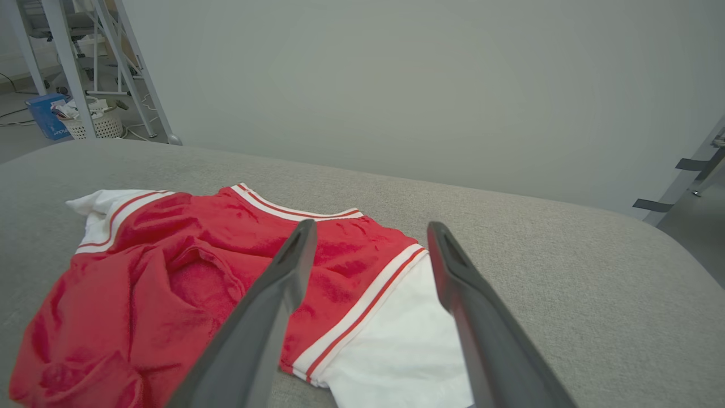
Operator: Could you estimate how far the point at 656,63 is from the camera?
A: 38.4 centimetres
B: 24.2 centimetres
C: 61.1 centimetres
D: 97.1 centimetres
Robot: A
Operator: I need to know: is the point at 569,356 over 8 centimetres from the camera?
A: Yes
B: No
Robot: A
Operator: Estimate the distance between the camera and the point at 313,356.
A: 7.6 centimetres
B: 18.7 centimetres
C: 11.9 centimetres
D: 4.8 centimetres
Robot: B
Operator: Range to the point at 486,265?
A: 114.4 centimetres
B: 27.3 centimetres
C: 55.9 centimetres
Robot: B
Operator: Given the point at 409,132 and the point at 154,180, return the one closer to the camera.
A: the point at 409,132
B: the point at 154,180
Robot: B
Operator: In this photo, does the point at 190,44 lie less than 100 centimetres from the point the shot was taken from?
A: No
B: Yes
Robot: B
